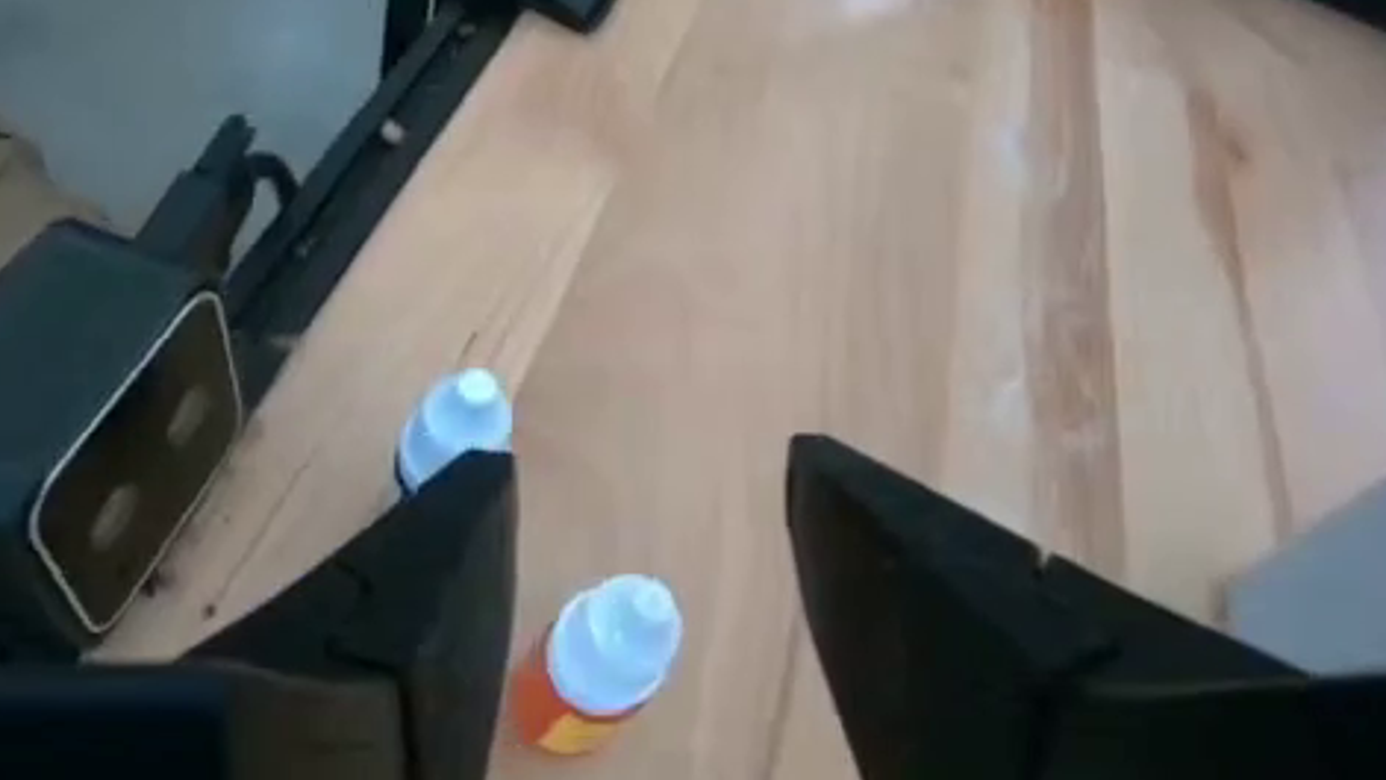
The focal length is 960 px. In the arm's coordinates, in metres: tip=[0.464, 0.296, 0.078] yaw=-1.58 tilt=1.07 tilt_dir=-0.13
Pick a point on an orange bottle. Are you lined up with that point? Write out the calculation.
Orange bottle: at (598, 657)
Spot straight below the gripper: (583, 593)
Gap right in the picture ≈ 0.003 m
Gap up in the picture ≈ -0.008 m
Picture right, in the arm's axes = (cos(yaw), sin(yaw)) = (cos(-1.58), sin(-1.58)) = (-0.009, -1.000)
Picture up, in the arm's axes = (-sin(yaw), cos(yaw)) = (1.000, -0.009)
Move = gap right × picture right + gap up × picture up = 0.003 × (-0.009, -1.000) + (-0.008) × (1.000, -0.009) = (-0.008, -0.003) m
Target = tip + move = (0.464, 0.296) + (-0.008, -0.003) = (0.456, 0.293) m
Length of the move = √((-0.008)² + (-0.003)²) = 0.009 m
Lined up (within 0.02 m)? 0.009 < 0.02, so yes
